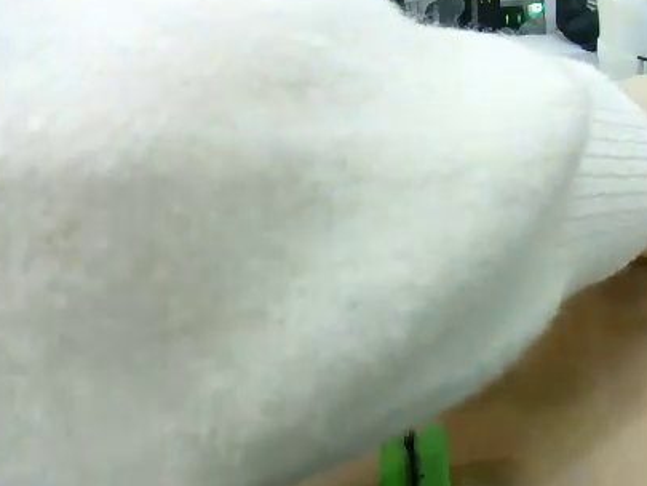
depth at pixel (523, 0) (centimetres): 220
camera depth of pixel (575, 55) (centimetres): 172
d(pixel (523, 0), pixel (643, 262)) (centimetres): 235
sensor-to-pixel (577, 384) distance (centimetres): 17
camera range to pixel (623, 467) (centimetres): 14
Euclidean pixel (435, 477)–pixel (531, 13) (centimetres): 248
